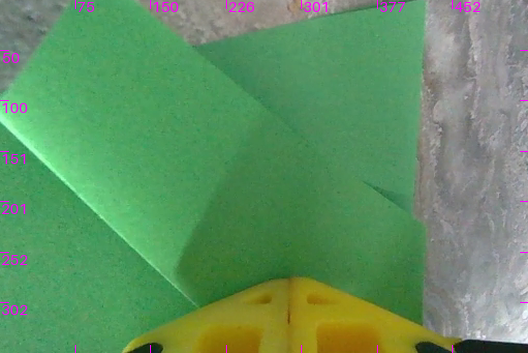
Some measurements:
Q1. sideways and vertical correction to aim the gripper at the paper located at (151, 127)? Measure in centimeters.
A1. left 2.0 cm, up 4.9 cm

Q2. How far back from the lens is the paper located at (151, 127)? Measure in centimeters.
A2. ~6.0 cm

